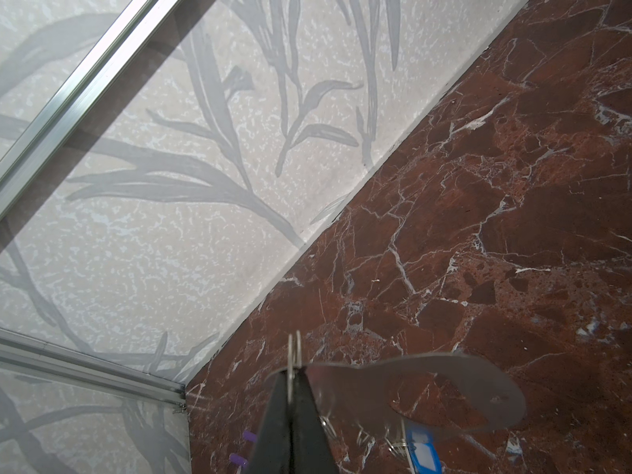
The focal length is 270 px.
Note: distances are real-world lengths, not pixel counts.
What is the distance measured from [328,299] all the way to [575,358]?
0.267 metres

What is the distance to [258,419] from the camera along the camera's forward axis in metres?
0.380

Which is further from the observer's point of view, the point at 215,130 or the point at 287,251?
the point at 287,251

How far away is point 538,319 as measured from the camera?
0.888 ft

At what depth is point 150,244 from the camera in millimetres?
411

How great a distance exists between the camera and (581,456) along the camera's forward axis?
215mm

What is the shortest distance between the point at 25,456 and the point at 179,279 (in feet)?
0.895

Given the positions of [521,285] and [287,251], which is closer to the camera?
[521,285]

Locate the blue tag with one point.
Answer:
[423, 451]

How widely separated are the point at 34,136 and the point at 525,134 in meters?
0.608

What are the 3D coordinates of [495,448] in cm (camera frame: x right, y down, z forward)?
(15.1, 16.8, 24.0)

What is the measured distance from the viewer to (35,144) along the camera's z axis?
0.917 feet

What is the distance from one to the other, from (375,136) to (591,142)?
0.295m

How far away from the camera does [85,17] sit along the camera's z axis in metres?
0.283

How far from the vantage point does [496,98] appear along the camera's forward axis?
44.1 centimetres

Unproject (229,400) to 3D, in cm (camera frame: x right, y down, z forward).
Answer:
(-14.4, 25.3, 42.9)

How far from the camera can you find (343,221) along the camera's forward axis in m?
0.495

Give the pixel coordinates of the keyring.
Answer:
(420, 385)

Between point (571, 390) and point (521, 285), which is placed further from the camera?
point (521, 285)
